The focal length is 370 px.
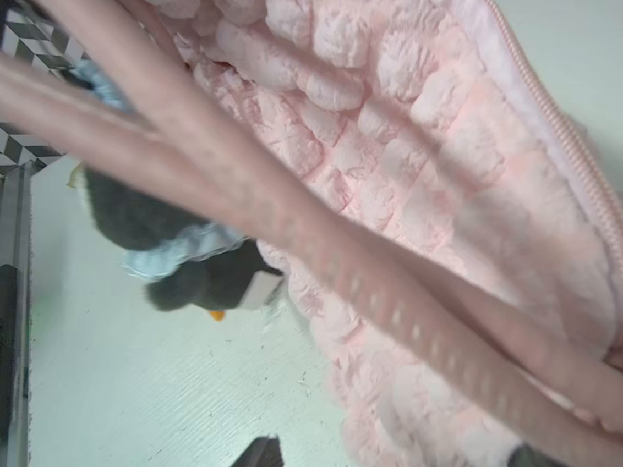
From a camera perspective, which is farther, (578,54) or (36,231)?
(36,231)

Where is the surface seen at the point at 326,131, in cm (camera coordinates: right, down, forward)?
(0.9, -4.7, 18.2)

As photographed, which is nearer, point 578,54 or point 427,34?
point 427,34

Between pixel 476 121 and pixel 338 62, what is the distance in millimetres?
60

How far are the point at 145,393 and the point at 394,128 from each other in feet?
0.87

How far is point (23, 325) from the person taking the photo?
38.3 cm

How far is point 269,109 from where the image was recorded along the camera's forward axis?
0.19m

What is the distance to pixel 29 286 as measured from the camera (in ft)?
1.35

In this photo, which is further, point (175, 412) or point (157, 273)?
point (175, 412)

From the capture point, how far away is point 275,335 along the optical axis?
0.28 metres

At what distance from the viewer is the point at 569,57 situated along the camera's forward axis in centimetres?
34.1

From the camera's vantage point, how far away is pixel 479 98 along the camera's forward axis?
0.12m

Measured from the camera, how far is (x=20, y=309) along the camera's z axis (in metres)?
0.40

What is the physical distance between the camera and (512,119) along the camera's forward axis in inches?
4.09

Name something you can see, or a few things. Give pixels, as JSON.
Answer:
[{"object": "cord strap", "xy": [385, 261]}]

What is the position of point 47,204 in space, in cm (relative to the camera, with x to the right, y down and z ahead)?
(-31.3, -3.2, 48.9)

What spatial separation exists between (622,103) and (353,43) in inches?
11.77
